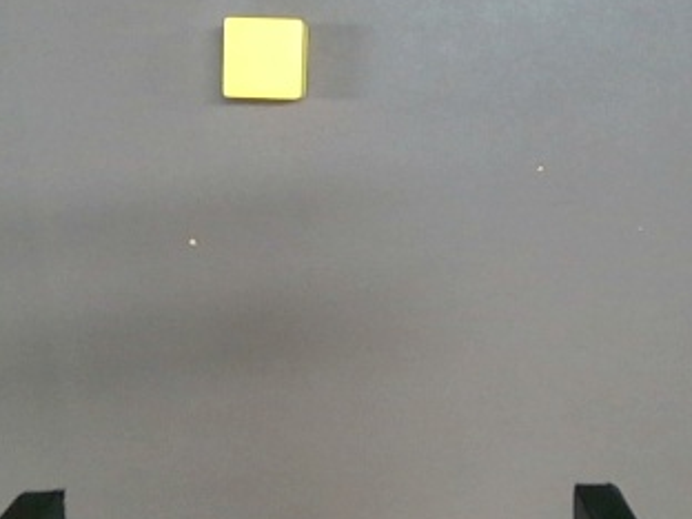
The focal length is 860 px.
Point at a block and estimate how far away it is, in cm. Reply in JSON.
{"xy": [265, 58], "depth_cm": 54.5}
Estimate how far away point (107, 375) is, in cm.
61.1
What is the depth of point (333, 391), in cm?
61.2
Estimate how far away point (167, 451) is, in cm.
61.8
